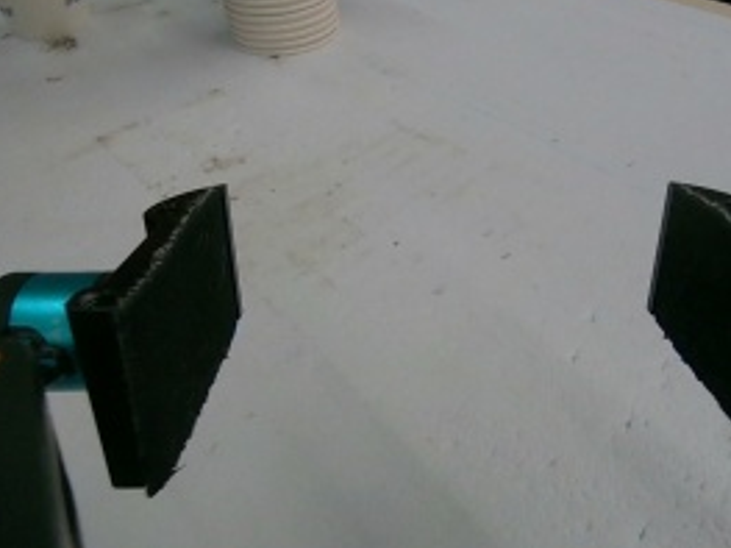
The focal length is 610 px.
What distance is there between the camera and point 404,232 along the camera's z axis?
25.1 centimetres

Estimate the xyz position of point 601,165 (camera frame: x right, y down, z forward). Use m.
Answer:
(0.110, -0.050, 0.274)

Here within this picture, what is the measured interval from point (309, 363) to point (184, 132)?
174 mm

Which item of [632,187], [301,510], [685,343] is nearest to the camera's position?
[685,343]

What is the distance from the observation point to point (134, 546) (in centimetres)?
17.0

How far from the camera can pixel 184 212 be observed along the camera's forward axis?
0.323 ft

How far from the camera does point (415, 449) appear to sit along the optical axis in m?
0.182

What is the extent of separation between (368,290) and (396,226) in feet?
0.125

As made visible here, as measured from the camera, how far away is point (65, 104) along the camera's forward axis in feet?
1.167

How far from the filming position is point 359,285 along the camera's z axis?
0.761ft

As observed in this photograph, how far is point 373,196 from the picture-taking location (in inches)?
10.64

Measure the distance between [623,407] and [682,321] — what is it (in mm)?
95

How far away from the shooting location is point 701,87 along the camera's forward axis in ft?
1.037

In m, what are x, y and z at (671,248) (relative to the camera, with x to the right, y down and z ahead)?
(0.054, -0.004, 0.105)

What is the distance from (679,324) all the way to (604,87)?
262mm

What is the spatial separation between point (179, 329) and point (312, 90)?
0.279m

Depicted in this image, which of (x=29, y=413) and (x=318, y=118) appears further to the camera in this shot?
(x=318, y=118)

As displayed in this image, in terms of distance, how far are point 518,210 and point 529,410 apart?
99 mm

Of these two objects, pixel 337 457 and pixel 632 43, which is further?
pixel 632 43

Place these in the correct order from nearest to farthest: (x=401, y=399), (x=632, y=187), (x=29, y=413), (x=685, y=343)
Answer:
(x=29, y=413)
(x=685, y=343)
(x=401, y=399)
(x=632, y=187)

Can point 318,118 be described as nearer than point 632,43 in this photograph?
Yes

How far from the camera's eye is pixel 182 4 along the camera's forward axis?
460mm

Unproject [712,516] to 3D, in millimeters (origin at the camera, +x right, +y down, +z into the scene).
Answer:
(94, 65, 160)
